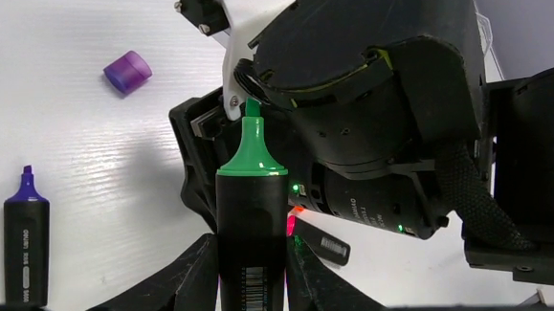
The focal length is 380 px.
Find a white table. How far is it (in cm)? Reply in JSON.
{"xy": [74, 158], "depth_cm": 28.7}
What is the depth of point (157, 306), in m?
0.077
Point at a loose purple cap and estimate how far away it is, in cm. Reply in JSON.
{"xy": [127, 73], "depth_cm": 31.0}
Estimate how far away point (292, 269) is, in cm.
11.1
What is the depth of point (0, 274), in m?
0.248
